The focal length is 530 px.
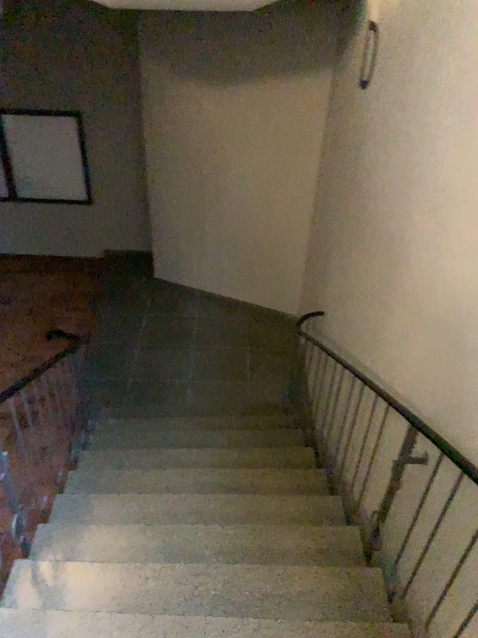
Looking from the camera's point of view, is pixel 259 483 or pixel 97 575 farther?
pixel 259 483

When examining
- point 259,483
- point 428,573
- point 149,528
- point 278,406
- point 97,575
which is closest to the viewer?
point 428,573

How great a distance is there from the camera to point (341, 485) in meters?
3.22

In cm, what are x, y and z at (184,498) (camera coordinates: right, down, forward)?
(-30, 106, 301)

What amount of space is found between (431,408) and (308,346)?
7.59 feet

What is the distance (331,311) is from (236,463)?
133 cm

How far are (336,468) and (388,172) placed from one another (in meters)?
1.91

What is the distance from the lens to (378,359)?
2867 millimetres

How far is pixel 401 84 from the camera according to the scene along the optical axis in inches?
106

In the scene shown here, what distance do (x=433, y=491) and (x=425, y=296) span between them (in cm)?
81

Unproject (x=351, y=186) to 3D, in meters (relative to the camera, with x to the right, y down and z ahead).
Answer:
(0.77, -0.85, 3.59)

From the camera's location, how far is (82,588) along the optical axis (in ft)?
7.20

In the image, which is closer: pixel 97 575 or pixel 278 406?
pixel 97 575

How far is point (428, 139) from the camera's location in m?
2.34

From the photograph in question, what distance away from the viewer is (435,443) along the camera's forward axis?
79.6 inches

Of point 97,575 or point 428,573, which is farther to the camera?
point 97,575

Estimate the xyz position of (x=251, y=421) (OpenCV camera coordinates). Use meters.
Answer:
(0.11, 0.92, 4.48)

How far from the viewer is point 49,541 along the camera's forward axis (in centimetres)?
252

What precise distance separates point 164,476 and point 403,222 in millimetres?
2055

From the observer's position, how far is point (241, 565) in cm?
241

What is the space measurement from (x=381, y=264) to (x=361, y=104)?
123 centimetres

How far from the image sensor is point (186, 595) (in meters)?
2.21

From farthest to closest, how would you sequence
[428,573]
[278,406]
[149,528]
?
[278,406] > [149,528] > [428,573]
